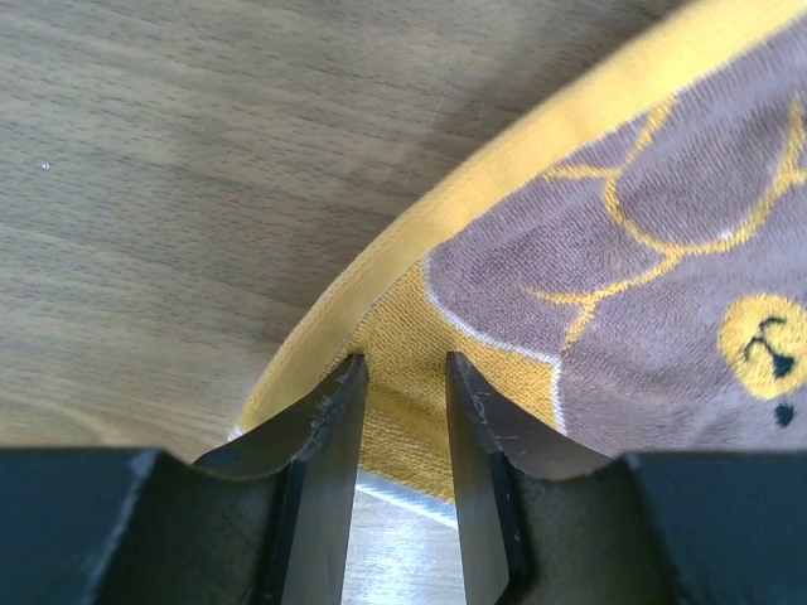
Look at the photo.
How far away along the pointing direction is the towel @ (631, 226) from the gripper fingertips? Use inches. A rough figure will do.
About 1 inch

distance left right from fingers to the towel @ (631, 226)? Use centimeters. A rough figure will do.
Right by 7 centimeters

